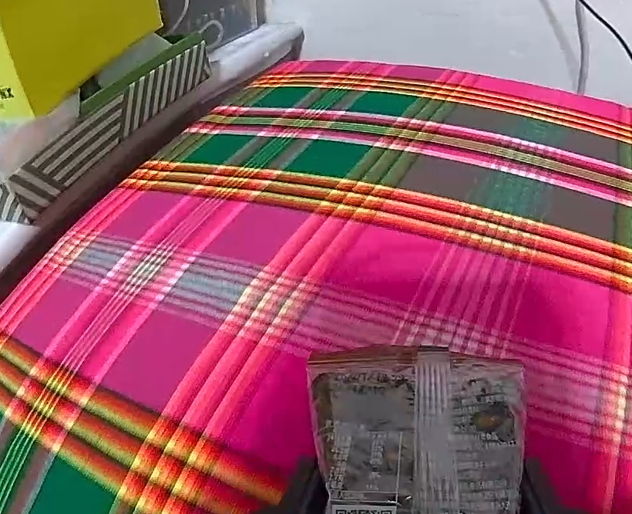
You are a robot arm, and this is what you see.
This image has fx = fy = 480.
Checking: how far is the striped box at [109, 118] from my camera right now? 32.5 centimetres
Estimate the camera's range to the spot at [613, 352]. 13.6 centimetres
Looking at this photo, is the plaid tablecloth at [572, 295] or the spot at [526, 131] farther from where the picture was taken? the spot at [526, 131]
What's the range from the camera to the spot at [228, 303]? 18.1 centimetres
